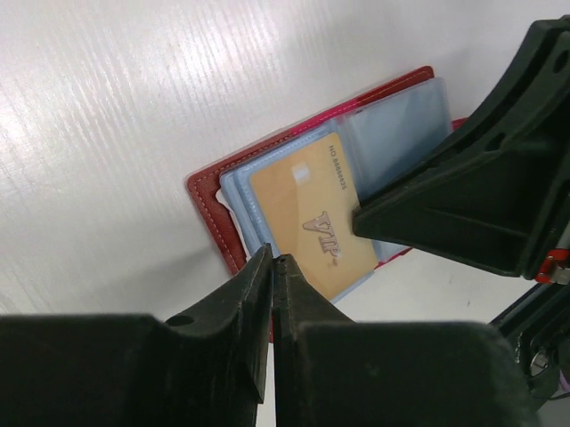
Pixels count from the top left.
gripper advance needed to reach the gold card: 41 mm.
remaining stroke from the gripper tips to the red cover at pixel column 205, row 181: 36 mm.
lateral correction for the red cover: Left.
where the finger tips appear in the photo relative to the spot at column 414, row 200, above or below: Below.
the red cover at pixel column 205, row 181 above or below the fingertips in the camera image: Above.
